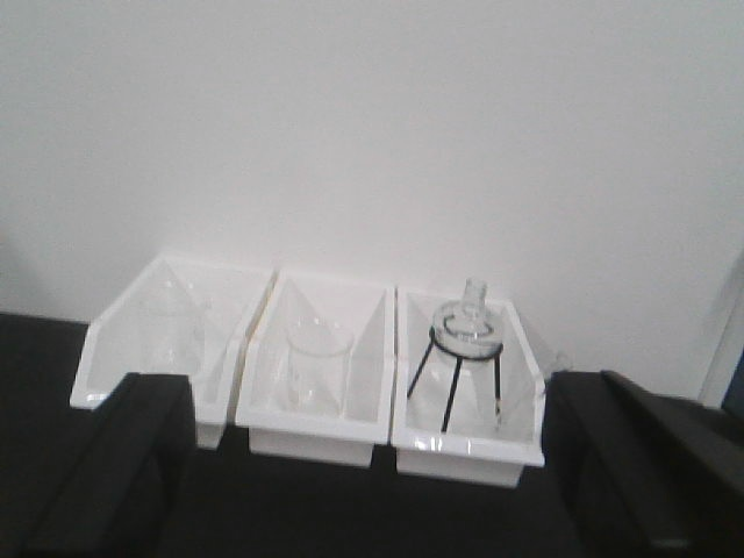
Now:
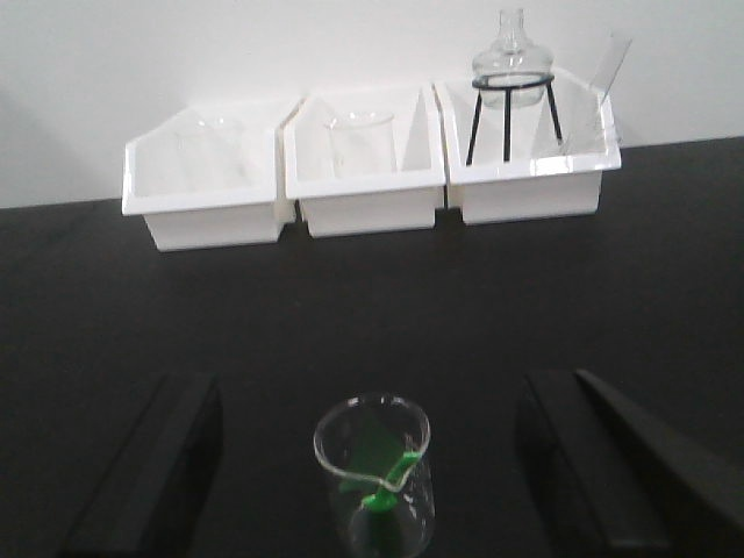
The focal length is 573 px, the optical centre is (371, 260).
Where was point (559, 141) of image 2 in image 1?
[498, 397]
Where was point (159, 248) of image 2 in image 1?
hidden
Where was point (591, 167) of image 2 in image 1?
[516, 459]
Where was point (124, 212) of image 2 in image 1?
[72, 403]
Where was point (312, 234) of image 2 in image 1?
[251, 450]
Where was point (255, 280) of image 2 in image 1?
[184, 510]
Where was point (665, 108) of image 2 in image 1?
[598, 360]
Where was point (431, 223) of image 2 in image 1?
[367, 464]
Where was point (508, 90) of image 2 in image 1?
[459, 358]
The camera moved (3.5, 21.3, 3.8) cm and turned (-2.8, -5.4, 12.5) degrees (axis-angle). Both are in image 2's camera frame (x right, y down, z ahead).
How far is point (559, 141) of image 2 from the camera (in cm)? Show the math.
Match in image 1: (498, 397)
Lens distortion: small
With the camera's turn undone = (498, 397) rotated by (2.8, 5.4, -12.5) degrees = (579, 334)
Shift in y = 334 − 141 = 193 px
Pixels from centre = 334 − 260 = 74 px
Depth = (focal length × move down − pixels from centre × move ahead) ÷ shift = (573 × 21.3 − 74 × 3.8) ÷ 193 = (12204.9 − 281.2) ÷ 193 = 11923.7 ÷ 193 = 61.8 cm
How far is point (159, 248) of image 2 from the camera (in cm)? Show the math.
Match in image 1: hidden, so can't triangulate
Depth ≈ 60.4 cm
